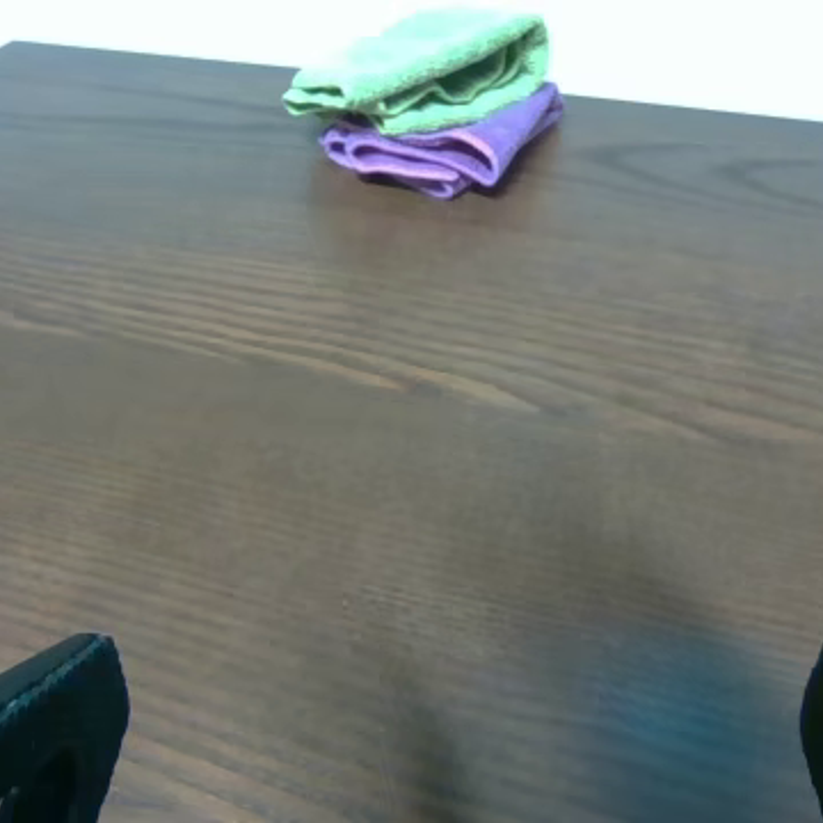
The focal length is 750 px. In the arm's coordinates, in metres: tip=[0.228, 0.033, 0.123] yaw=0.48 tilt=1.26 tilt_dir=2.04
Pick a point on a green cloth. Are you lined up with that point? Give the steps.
Green cloth: at (456, 65)
Where the gripper would land if lowered straight down: below the image
Offset right in the image: about 0.000 m
Offset up in the image: about 0.414 m
Image right, in the arm's axes = (cos(yaw), sin(yaw)) = (cos(0.48), sin(0.48)) = (0.887, 0.462)
Image up, in the arm's axes = (-sin(yaw), cos(yaw)) = (-0.462, 0.887)
Move = offset right * image right + offset up * image up = 0.000 * (0.887, 0.462) + 0.414 * (-0.462, 0.887) = (-0.191, 0.367) m
Target = tip + move = (0.228, 0.033) + (-0.191, 0.367) = (0.037, 0.400) m
Length of the move = sqrt((-0.191)^2 + 0.367^2) = 0.414 m
Lined up (within 0.02 m)? 0.414 >= 0.02, so no
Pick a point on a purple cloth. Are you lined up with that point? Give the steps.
Purple cloth: at (440, 161)
Where the gripper would land if lowered straight down: below the image
Offset right in the image: about -0.008 m
Offset up in the image: about 0.374 m
Image right, in the arm's axes = (cos(yaw), sin(yaw)) = (cos(0.48), sin(0.48)) = (0.887, 0.462)
Image up, in the arm's axes = (-sin(yaw), cos(yaw)) = (-0.462, 0.887)
Move = offset right * image right + offset up * image up = -0.008 * (0.887, 0.462) + 0.374 * (-0.462, 0.887) = (-0.180, 0.328) m
Target = tip + move = (0.228, 0.033) + (-0.180, 0.328) = (0.048, 0.361) m
Length of the move = sqrt((-0.180)^2 + 0.328^2) = 0.374 m
Lined up (within 0.02 m)? 0.374 >= 0.02, so no
